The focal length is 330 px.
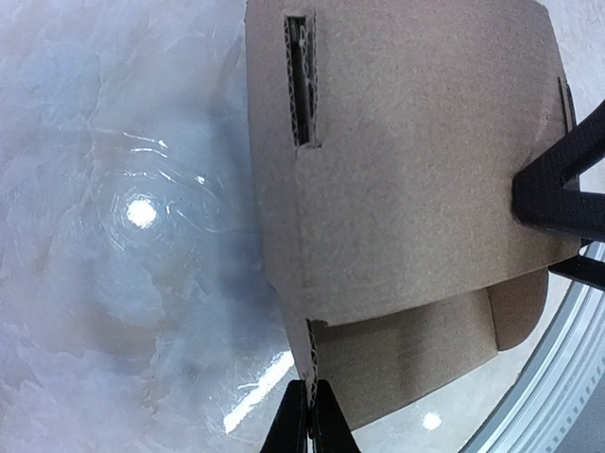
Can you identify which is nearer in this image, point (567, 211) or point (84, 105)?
point (567, 211)

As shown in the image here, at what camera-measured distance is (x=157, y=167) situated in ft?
0.386

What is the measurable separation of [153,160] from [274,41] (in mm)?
72

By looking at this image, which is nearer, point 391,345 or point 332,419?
point 332,419

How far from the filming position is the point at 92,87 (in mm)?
108

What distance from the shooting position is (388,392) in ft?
0.384

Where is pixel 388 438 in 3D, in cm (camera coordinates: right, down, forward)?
(4.6, 11.5, 15.2)

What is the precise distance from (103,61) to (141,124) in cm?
3.4

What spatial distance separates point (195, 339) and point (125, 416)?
0.054m

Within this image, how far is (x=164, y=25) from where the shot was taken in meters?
0.113

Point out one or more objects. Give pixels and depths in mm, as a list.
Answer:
- box (416, 170): 72 mm

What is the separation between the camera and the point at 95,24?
105 millimetres

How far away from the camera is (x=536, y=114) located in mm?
83

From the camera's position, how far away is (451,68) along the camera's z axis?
7.3cm

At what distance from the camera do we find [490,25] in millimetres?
75

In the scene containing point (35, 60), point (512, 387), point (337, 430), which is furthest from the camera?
point (512, 387)

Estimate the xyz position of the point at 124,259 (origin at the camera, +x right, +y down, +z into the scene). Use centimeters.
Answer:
(-6.9, 1.2, 11.7)

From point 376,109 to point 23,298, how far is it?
151 millimetres
